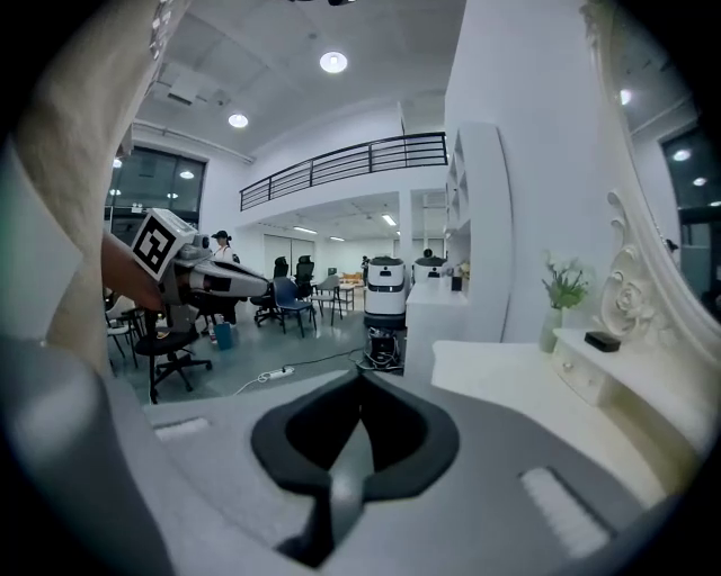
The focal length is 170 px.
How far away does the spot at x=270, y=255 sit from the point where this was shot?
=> From the viewpoint of this photo, the spot at x=270, y=255 is 522 cm away.
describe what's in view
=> A fisheye view over a gripper shows a white dressing table with a mirror and flowers on the right, and a large bright room behind with chairs, a person in a dark cap, white-and-black machines and an upper balcony.
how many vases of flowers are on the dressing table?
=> There is one vase of flowers on the dressing table.
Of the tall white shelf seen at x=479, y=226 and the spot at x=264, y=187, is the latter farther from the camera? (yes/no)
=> yes
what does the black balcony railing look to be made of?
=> Painted metal
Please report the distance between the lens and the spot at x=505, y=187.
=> The camera's distance to the spot at x=505, y=187 comes out to 74 cm.
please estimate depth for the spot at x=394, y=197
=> The range from the camera to the spot at x=394, y=197 is 343 cm.
